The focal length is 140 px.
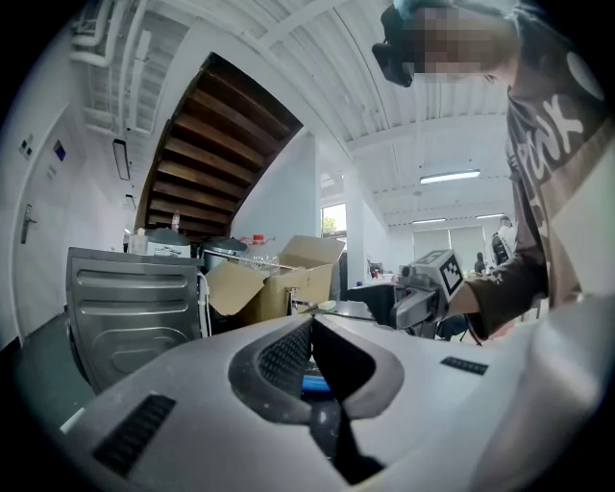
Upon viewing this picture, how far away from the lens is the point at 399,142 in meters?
1.742

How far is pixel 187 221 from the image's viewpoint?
1.811 m

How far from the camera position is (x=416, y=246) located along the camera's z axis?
564.9 cm

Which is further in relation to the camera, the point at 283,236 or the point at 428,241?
the point at 428,241

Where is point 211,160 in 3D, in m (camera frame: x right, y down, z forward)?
(-1.135, -0.987, 1.365)

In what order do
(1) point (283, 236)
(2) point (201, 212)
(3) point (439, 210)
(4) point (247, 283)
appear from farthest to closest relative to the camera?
(3) point (439, 210) > (2) point (201, 212) > (1) point (283, 236) > (4) point (247, 283)

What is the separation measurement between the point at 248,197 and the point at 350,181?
1660mm

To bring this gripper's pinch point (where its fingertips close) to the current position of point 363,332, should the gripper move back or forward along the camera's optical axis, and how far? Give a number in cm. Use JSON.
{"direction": "back", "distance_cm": 3.8}

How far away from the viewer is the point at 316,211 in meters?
1.450

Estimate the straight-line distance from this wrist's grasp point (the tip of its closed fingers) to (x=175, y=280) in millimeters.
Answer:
595

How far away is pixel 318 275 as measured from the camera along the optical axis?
0.931 m

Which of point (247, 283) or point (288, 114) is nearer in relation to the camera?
point (247, 283)

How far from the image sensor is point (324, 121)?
132.1 centimetres

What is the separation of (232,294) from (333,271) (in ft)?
4.384

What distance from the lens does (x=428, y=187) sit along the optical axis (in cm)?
252.4

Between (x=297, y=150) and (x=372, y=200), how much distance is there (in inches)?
99.28

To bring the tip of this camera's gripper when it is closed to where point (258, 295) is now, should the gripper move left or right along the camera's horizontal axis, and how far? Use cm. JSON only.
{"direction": "left", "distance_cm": 25.8}

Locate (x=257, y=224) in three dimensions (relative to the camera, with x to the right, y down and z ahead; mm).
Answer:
(-735, -296, 1965)

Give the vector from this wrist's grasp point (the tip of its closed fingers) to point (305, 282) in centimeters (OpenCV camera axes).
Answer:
(-3.2, 16.0, 71.6)

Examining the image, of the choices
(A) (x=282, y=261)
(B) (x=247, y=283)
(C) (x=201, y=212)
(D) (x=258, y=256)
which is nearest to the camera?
(B) (x=247, y=283)

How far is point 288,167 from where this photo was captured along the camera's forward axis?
1.746 meters

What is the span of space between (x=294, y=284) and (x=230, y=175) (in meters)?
1.716

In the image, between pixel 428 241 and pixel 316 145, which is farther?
pixel 428 241

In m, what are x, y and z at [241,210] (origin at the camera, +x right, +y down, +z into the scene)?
(-1.130, -0.578, 2.266)

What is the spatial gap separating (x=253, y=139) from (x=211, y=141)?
0.471 meters

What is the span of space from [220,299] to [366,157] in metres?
2.760

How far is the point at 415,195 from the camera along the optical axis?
102.22 inches
